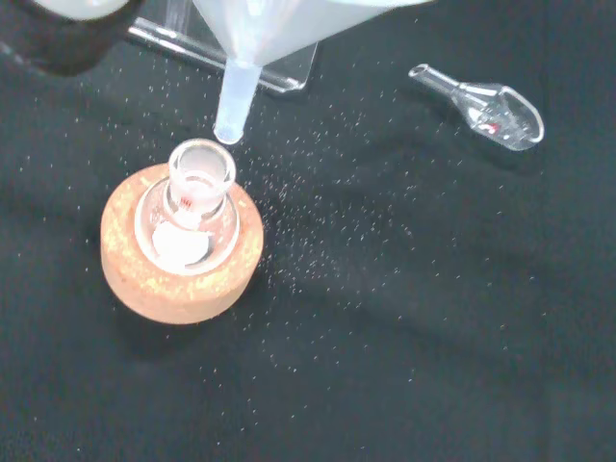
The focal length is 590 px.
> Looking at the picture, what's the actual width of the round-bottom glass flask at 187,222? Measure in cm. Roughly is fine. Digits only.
5
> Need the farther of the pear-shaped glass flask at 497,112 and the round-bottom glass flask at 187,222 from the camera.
pear-shaped glass flask
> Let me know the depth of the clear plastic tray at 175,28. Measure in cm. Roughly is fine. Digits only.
39
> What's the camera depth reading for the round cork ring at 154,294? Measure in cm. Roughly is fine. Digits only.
27
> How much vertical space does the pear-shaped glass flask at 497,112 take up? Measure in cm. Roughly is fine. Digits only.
2
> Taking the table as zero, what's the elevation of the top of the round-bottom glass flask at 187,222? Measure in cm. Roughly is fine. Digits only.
9
